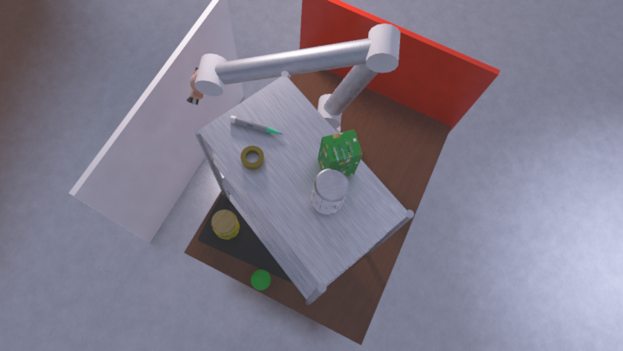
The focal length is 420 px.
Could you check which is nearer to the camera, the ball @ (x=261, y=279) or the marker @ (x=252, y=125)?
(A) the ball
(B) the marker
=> (B) the marker
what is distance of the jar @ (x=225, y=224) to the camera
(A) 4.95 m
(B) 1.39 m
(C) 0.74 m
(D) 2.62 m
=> (B) 1.39 m
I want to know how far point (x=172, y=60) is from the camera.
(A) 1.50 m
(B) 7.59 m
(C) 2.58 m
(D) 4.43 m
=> (A) 1.50 m
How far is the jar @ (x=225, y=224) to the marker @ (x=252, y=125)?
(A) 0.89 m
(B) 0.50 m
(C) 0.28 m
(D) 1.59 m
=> (B) 0.50 m
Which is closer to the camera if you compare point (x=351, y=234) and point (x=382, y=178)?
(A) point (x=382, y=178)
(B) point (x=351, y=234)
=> (B) point (x=351, y=234)
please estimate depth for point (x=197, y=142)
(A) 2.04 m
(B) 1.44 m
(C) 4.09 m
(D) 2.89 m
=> (A) 2.04 m
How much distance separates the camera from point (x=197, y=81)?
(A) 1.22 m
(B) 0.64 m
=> (A) 1.22 m
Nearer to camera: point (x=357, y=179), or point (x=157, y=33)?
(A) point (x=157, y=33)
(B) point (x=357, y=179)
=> (B) point (x=357, y=179)
